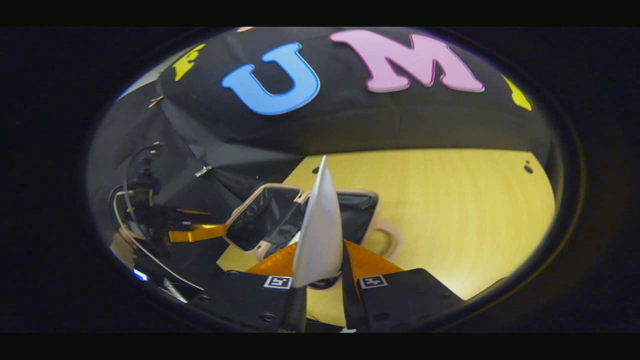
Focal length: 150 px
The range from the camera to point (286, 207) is forty-four centimetres.
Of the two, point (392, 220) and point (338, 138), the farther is point (338, 138).
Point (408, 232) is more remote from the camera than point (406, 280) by twenty-five centimetres.
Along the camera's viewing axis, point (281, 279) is seven centimetres out.
